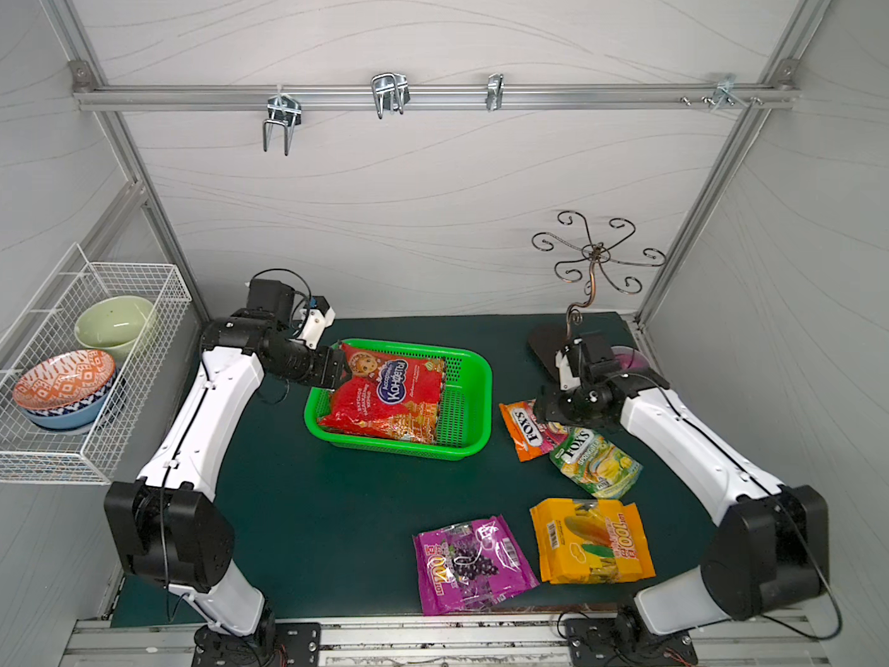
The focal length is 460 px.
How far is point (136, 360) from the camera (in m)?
0.664
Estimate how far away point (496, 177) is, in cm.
98.0
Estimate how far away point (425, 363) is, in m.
1.030
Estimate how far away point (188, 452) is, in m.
0.466
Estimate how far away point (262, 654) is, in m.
0.675
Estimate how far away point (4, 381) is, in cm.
60.8
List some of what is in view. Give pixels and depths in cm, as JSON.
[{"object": "orange patterned bowl", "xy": [63, 379], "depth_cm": 64.8}, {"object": "aluminium front base rail", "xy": [131, 647], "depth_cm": 76.3}, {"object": "yellow corn candy bag", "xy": [580, 541], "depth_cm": 80.8}, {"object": "black metal jewelry stand", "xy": [595, 255], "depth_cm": 91.7}, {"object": "blue bowl", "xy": [81, 413], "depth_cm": 58.2}, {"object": "purple grape candy bag", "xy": [474, 565], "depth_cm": 78.5}]
